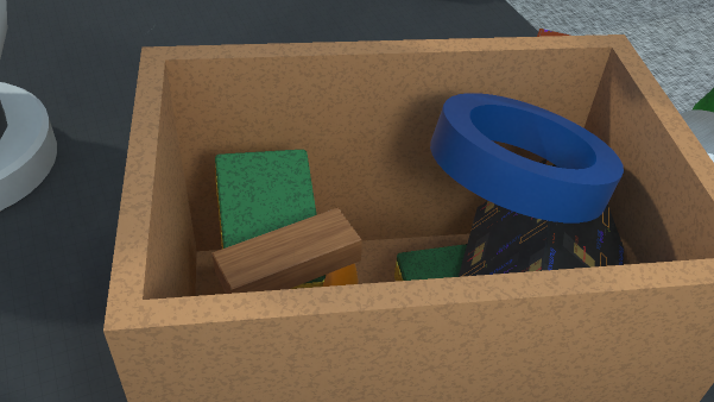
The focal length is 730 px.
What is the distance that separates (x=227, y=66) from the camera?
42.7 cm

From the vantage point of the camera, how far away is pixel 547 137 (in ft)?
1.47

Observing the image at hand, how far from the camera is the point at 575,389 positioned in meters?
0.37

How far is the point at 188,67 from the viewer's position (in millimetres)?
424

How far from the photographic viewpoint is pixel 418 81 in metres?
0.45

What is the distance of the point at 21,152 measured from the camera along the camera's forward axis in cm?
55.6

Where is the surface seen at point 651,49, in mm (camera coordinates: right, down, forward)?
(832, -428, 2042)

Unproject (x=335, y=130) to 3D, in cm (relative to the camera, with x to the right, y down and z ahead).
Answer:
(-1.4, -4.6, 47.2)

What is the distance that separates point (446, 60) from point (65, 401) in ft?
1.03

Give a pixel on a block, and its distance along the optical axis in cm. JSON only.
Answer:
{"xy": [289, 255], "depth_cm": 39.2}

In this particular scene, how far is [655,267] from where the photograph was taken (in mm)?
325

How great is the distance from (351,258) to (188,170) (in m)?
0.14

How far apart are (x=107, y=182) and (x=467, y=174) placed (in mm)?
329

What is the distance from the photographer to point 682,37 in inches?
82.49
